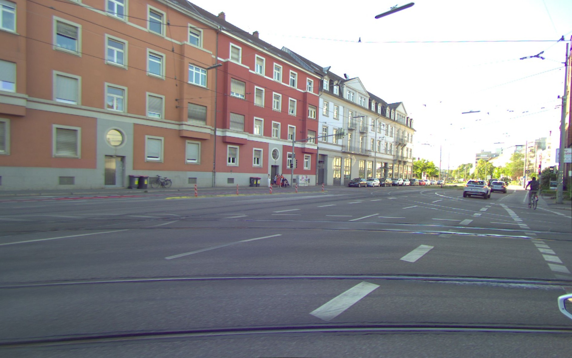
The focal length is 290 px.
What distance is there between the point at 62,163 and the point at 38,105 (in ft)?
12.2

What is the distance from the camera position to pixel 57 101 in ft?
63.6

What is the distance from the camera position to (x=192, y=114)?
2669cm

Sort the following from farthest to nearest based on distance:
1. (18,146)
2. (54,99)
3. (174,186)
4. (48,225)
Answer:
(174,186), (54,99), (18,146), (48,225)

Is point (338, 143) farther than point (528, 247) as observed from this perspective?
Yes

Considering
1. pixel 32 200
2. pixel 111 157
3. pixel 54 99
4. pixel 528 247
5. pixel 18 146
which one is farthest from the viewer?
pixel 111 157

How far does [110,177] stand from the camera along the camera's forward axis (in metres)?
22.6

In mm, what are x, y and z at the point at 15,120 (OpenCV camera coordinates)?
(-16652, -3572, 17936)

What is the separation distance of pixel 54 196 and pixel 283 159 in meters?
25.4

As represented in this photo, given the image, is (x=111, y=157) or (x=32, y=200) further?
(x=111, y=157)

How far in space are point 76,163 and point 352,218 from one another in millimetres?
20052

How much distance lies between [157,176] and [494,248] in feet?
79.2

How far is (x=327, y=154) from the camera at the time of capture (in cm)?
4534

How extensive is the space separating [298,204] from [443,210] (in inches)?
252

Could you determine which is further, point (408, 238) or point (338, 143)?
point (338, 143)

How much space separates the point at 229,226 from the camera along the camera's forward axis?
26.2 ft

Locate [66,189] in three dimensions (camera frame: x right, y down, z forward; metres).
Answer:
(-14.45, 0.52, 19.16)

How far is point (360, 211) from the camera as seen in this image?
11.3 m

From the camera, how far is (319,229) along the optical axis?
7711 mm

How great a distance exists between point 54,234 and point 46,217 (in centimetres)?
277

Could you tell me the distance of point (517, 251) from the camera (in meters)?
5.93

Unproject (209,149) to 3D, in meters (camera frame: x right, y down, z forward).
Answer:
(-7.70, -3.02, 28.83)

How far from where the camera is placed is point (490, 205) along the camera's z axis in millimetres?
15368
